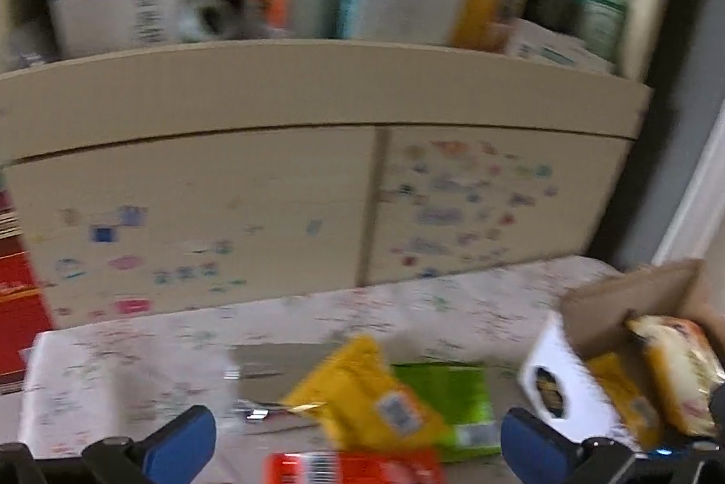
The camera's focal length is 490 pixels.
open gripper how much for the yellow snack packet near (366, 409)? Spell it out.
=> seven centimetres
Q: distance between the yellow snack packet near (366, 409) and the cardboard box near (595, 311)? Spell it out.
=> seventeen centimetres
